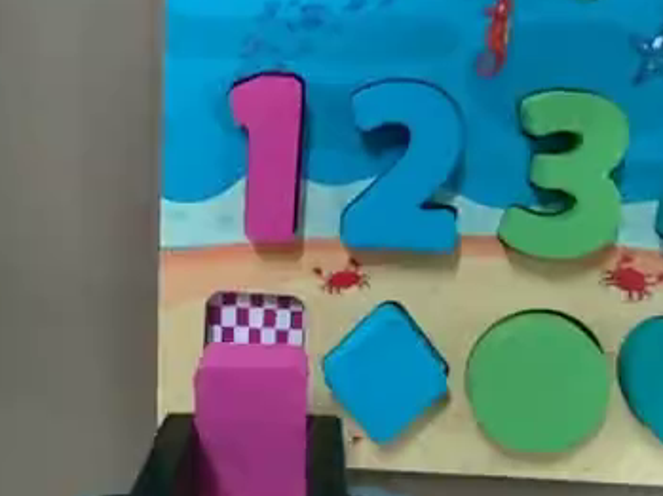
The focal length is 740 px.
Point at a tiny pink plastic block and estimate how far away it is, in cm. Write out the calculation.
Location: (249, 386)
Edge pixels: (196, 427), (306, 427)
Size in pixels = 306 - 196 = 110 px
Physical size: about 2.2 cm
Depth = focal length * physical size / size in pixels = 740 * 2.2 / 110 = 14.8 cm
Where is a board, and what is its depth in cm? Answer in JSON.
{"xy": [529, 175], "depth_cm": 17.2}
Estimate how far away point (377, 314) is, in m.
0.18
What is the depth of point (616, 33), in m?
0.17
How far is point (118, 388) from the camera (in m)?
0.19
